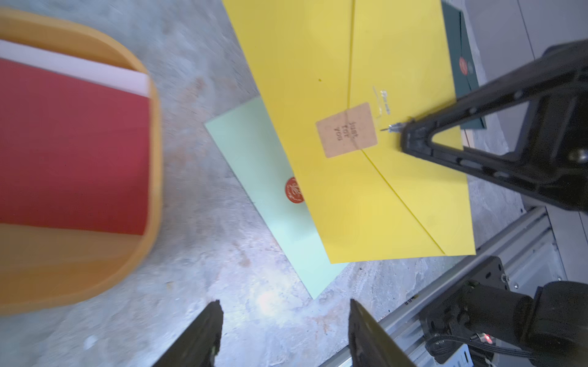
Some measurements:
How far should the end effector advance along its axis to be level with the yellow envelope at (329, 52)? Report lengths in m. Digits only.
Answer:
0.08
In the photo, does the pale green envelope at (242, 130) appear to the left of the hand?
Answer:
yes
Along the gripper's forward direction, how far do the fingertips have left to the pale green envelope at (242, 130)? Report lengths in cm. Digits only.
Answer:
17
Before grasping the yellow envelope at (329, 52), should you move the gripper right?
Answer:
yes
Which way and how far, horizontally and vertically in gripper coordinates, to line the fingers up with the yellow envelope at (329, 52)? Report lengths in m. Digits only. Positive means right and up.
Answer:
[0.03, 0.10]
